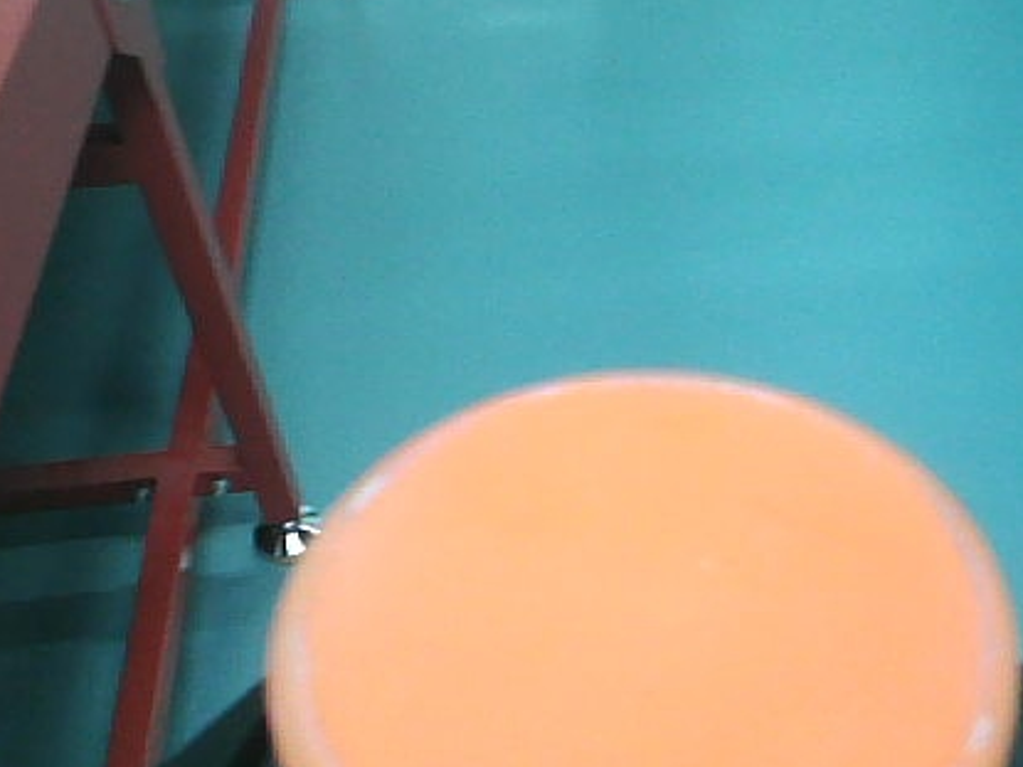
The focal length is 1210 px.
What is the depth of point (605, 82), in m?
1.980
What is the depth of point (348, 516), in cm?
10.4
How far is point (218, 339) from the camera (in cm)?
118.1
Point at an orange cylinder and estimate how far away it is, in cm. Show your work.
Pixel: (642, 652)
Endpoints: (267, 709), (1016, 709)
Size in the image = 1016 - 267 = 749 px
Physical size ≈ 5.3 cm
Distance = focal length · physical size / size in the image = 1210 · 5.3 / 749 = 8.6 cm
